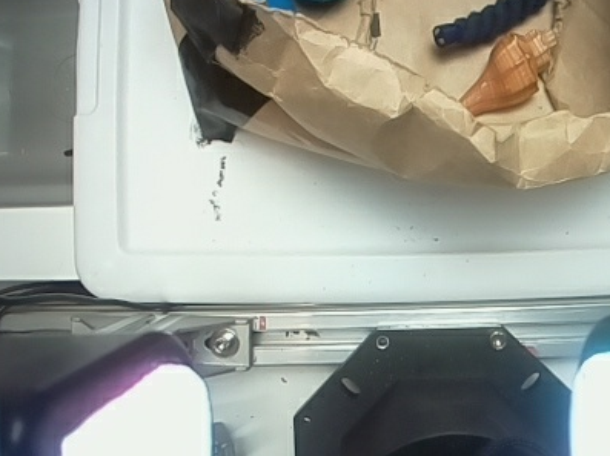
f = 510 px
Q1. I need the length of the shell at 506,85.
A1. 0.048 meters

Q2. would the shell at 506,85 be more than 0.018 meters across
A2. yes

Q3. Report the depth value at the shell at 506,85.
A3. 0.261 meters

